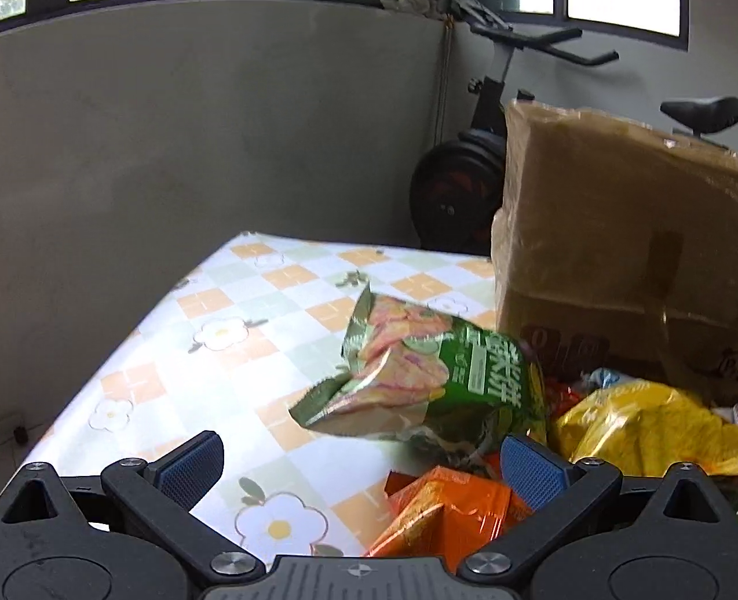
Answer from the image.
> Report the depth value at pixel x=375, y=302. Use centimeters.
30.1cm
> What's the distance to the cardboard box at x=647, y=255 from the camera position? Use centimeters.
25.9cm
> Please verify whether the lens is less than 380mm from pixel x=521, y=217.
yes
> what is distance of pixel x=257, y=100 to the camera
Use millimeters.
1056mm
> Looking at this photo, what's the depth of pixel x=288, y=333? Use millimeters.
408mm
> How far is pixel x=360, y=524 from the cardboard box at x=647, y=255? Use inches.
10.3in
